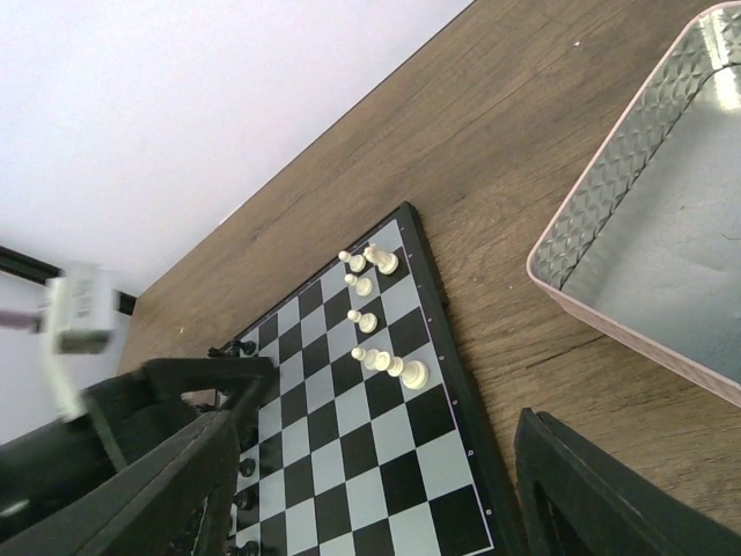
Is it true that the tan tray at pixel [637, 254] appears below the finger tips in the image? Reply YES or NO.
NO.

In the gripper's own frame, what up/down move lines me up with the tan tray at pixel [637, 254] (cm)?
Down: 2.4 cm.

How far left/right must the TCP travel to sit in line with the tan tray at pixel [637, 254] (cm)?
Right: 14.9 cm.

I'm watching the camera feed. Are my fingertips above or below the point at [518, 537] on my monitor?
Above.

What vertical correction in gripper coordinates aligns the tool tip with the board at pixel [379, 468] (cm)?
Down: 16.9 cm.

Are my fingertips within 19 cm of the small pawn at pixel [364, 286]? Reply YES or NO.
NO.

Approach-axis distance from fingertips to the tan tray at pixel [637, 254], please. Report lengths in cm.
16.7 cm.

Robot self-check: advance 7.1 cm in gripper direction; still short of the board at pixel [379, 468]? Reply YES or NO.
YES.

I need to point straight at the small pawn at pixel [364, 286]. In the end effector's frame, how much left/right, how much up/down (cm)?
Left: 0.9 cm, then down: 9.5 cm.

